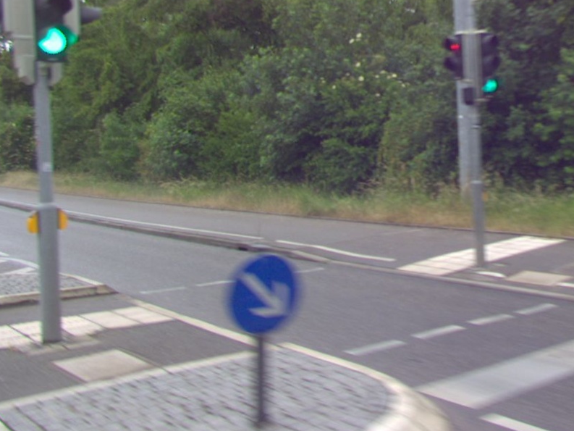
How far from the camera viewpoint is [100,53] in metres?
43.1

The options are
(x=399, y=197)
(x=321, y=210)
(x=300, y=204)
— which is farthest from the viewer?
(x=300, y=204)

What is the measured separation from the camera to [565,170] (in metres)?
14.4

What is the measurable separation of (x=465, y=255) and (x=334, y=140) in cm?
1081

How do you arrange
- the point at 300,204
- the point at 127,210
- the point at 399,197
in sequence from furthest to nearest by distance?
the point at 127,210, the point at 300,204, the point at 399,197

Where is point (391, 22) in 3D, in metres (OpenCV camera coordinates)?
(3.74, -6.86, 25.85)

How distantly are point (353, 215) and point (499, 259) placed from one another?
599 cm

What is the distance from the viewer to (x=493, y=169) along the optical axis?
15301mm

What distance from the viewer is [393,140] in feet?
56.8

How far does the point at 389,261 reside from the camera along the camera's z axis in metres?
10.8

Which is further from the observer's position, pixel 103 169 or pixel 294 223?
pixel 103 169

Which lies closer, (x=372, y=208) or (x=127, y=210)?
(x=372, y=208)

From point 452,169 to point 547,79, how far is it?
2.93 m

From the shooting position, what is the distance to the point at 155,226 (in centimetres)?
1899

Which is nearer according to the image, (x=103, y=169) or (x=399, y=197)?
(x=399, y=197)

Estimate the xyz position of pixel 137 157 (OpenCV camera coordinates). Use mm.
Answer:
(-6851, -2733, 36252)

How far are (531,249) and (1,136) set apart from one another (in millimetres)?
52992

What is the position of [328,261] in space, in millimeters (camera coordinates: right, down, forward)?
(654, 684, 11422)

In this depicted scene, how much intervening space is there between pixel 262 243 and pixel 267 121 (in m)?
11.8

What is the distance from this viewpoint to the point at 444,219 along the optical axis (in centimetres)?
1354

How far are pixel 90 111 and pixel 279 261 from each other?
3198 centimetres

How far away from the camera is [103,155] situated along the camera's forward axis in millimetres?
36911

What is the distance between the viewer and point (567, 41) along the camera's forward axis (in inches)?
648
